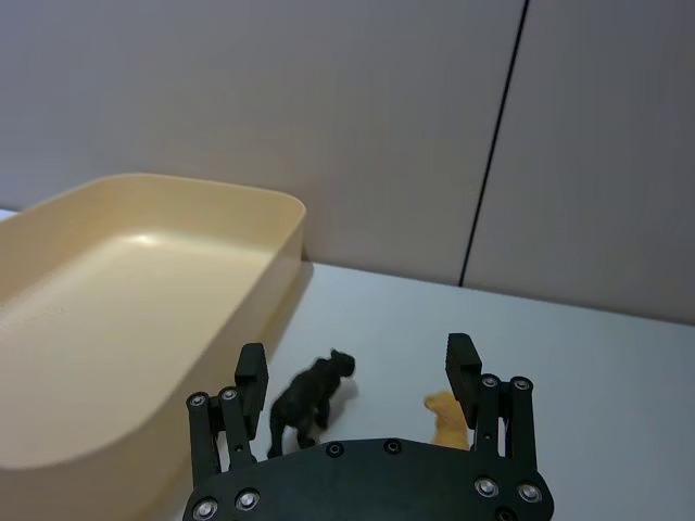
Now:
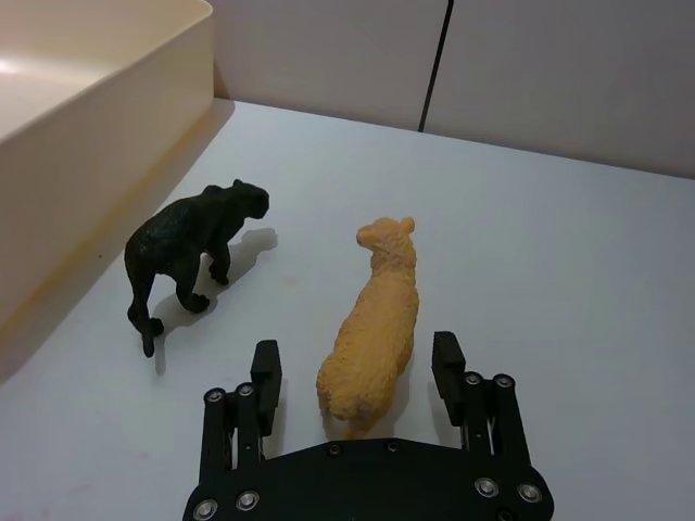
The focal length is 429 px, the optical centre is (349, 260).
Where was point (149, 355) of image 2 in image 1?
hidden
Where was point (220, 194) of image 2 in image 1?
[326, 366]
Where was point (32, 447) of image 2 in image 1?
out of view
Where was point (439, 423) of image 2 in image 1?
out of view
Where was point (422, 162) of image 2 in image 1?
[464, 316]
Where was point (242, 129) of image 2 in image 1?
[323, 289]
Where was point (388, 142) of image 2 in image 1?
[436, 298]
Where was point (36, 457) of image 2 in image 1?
out of view
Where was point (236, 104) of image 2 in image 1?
[314, 266]
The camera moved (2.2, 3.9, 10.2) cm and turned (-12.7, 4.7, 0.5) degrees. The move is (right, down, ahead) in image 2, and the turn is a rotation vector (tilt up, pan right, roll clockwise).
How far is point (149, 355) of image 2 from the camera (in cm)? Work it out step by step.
Same point in image 1: hidden, so can't triangulate
Depth ≈ 18.8 cm
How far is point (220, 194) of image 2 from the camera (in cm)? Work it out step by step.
Same point in image 1: (326, 366)
Lens distortion: small
With the camera's turn undone = (326, 366) rotated by (12.7, -4.7, -0.5) degrees = (292, 270)
Shift in y = 270 - 194 = 76 px
Pixels from centre = 270 - 260 = 10 px
Depth = (focal length * move down - pixels from centre * move ahead) / shift = (429 * 3.9 - 10 * 10.2) / 76 = (1673.1 - 102) / 76 = 1571.1 / 76 = 20.7 cm
